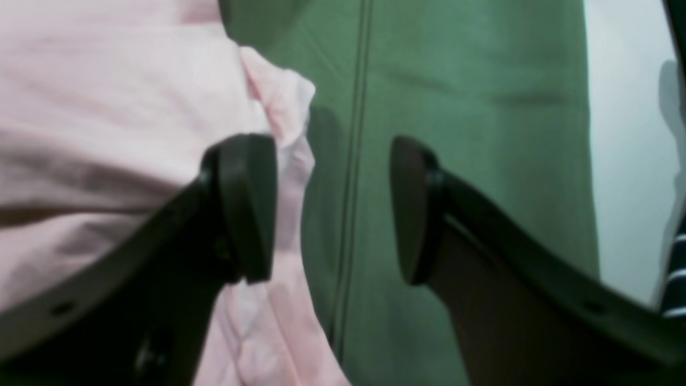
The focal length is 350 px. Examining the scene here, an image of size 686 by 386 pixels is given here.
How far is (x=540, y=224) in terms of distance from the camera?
0.239 meters

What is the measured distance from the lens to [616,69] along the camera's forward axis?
28.3cm

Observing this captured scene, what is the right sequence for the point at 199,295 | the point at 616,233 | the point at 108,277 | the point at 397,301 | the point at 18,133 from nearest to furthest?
the point at 108,277 < the point at 199,295 < the point at 18,133 < the point at 397,301 < the point at 616,233

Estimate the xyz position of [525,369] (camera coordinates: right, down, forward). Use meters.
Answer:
(0.034, 0.032, 0.066)

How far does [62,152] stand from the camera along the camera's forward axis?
146mm

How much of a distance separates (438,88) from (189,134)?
16.0 centimetres

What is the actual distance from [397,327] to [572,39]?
9.60 inches

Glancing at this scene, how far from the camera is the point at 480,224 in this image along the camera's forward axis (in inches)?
2.99

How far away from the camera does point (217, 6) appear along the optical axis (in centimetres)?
19.8

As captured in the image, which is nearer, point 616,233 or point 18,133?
point 18,133

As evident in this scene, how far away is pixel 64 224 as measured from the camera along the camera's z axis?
153 millimetres

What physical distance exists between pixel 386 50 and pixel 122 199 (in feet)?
0.572

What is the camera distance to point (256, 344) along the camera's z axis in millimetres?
175

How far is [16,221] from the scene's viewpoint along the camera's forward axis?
152 mm

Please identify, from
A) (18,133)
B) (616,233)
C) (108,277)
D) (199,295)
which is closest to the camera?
(108,277)

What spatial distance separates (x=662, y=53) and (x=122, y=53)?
407 mm

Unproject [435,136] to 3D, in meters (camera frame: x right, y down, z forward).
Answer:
(0.059, -0.036, 0.227)

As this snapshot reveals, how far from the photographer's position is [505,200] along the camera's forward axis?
0.234m

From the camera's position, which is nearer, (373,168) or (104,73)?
(104,73)

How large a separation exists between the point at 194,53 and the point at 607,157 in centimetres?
29.0

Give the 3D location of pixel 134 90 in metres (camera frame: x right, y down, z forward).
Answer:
(-0.092, -0.045, 0.150)

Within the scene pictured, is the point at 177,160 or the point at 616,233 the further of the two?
the point at 616,233

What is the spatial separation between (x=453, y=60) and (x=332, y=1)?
90 millimetres
